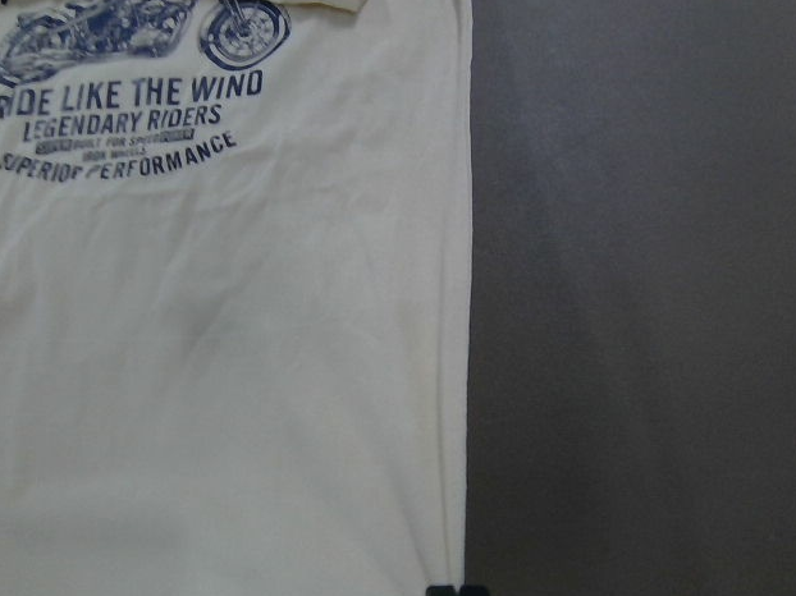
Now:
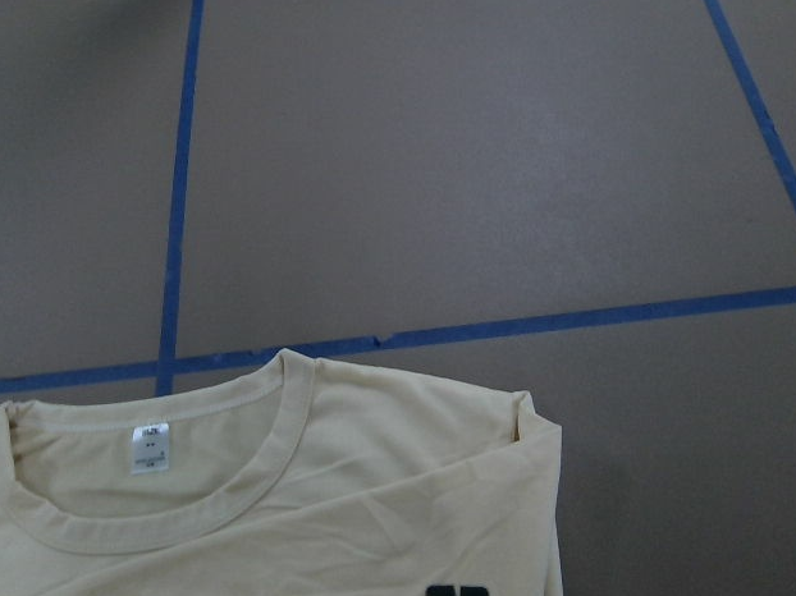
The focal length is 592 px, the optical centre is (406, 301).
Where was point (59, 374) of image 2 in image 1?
out of view
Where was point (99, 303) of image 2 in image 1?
out of view
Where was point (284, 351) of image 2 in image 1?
out of view
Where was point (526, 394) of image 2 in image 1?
out of view
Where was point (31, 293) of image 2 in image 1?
out of view
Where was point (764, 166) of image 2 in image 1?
out of view
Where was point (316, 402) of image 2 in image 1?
out of view
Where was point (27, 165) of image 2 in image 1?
out of view
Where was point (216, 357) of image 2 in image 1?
out of view
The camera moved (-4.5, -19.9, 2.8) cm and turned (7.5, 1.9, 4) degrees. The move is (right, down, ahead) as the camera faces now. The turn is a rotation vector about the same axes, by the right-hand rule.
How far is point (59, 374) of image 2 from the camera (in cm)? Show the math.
In image 1: out of view, so can't triangulate
Depth by eye ~ 35.9 cm
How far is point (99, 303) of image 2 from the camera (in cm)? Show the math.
In image 1: out of view, so can't triangulate
Depth by eye ~ 37.6 cm
